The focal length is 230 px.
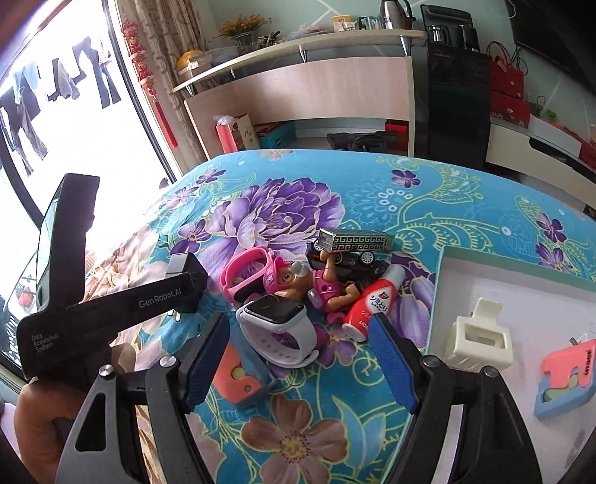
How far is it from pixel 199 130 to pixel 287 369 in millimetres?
1480

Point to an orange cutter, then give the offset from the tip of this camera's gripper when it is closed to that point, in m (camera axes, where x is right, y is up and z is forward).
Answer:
(238, 384), offset (-0.041, -0.052, 0.008)

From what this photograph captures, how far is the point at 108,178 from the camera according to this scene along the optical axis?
1.192 meters

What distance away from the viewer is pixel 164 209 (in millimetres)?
370

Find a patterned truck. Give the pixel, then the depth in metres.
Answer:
(356,241), 0.185 metres

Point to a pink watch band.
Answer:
(242, 272)

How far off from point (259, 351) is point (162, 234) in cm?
25.8

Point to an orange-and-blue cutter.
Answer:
(566, 376)

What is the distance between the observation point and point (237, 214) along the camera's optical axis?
0.310 metres

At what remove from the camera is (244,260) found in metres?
0.238

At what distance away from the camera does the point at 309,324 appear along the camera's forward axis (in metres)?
0.149

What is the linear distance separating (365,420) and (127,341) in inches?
10.15

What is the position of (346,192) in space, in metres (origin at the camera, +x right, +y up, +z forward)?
(0.066, 0.084, 0.289)

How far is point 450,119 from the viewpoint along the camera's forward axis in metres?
0.777

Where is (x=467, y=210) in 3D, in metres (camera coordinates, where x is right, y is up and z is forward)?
(0.210, 0.057, 0.220)

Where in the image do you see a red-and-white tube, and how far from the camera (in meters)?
(373, 302), 0.165 meters

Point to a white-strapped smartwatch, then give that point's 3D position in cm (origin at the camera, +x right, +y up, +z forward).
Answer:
[278, 330], at (-1.2, -4.6, 13.6)

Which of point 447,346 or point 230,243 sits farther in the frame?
point 230,243

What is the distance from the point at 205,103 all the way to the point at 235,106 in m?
0.272

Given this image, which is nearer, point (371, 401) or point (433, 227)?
point (371, 401)

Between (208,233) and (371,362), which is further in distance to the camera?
(208,233)

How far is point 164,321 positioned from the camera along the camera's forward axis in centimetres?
20.8

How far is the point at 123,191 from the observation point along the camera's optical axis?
135.4cm
